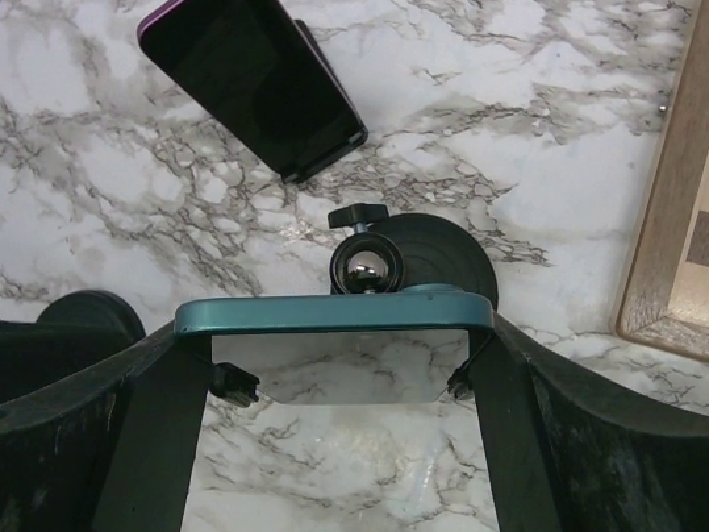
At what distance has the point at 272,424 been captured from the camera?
15.06 inches

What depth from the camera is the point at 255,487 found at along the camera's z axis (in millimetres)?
383

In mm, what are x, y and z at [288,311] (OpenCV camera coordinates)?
(-14, 9, 109)

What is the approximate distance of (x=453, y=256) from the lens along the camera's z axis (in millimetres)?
333

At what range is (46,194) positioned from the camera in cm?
45.8

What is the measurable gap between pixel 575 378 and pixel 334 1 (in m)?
0.381

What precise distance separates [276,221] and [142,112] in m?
0.161

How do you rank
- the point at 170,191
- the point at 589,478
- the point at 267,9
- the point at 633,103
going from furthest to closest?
the point at 170,191 → the point at 633,103 → the point at 267,9 → the point at 589,478

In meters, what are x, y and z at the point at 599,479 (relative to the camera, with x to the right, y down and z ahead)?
(0.031, 0.027, 0.066)

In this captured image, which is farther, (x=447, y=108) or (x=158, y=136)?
(x=158, y=136)

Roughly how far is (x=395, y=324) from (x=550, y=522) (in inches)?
1.73

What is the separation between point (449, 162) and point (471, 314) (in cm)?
26.7

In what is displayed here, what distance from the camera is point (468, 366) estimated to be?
0.475ft

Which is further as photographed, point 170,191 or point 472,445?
point 170,191

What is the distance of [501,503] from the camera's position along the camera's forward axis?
0.114 meters

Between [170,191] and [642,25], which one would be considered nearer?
[642,25]

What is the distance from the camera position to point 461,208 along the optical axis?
0.355m

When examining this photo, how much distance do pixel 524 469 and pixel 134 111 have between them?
1.445 feet

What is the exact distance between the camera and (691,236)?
0.292 m

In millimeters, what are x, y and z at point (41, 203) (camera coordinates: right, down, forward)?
(-279, -56, 459)

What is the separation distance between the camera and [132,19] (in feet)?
1.465

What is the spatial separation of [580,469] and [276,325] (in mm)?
62

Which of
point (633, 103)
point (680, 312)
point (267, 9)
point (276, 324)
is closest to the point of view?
point (276, 324)
